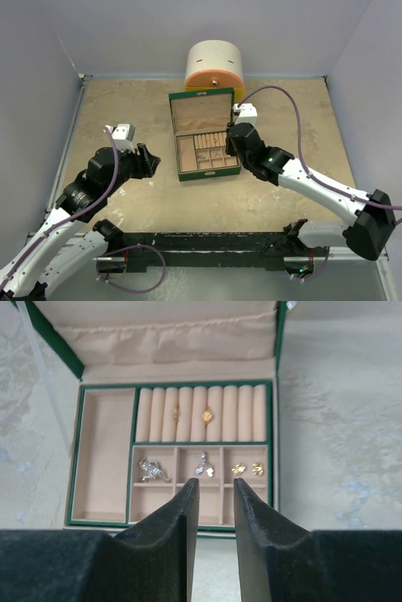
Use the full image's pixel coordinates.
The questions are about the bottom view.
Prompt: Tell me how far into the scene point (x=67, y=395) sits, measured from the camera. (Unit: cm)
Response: 39.3 cm

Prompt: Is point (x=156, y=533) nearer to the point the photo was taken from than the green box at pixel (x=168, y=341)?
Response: yes

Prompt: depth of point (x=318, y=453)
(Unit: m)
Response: 0.317 m

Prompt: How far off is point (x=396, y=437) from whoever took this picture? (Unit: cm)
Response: 30.4 cm

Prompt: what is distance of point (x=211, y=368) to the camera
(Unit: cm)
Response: 29.7 cm

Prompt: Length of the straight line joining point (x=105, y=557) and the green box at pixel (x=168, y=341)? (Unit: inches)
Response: 10.6 in

